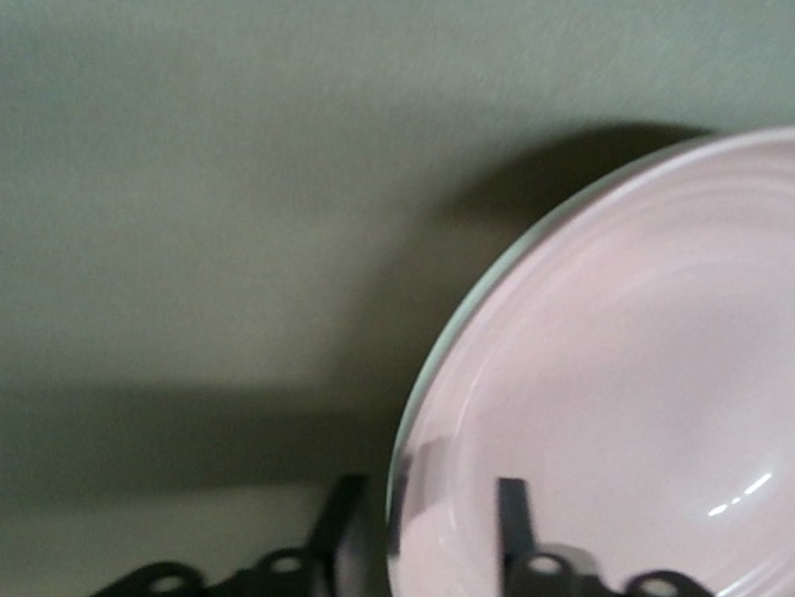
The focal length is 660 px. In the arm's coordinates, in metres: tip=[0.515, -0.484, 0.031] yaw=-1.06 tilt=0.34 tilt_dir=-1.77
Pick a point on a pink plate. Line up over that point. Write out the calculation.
Pink plate: pixel (729, 367)
Spot straight below the gripper: (427, 523)
Offset right in the image ≈ 0.092 m
Offset up in the image ≈ 0.029 m
Image right, in the arm's axes = (cos(yaw), sin(yaw)) = (cos(-1.06), sin(-1.06)) = (0.489, -0.872)
Image up, in the arm's axes = (-sin(yaw), cos(yaw)) = (0.872, 0.489)
Move = offset right × image right + offset up × image up = 0.092 × (0.489, -0.872) + 0.029 × (0.872, 0.489) = (0.070, -0.066) m
New position = tip + move = (0.515, -0.484) + (0.070, -0.066) = (0.585, -0.550) m
Distance to move = √(0.070² + (-0.066)²) = 0.096 m
Lined up before moving (within 0.02 m)? 0.096 ≥ 0.02, so no
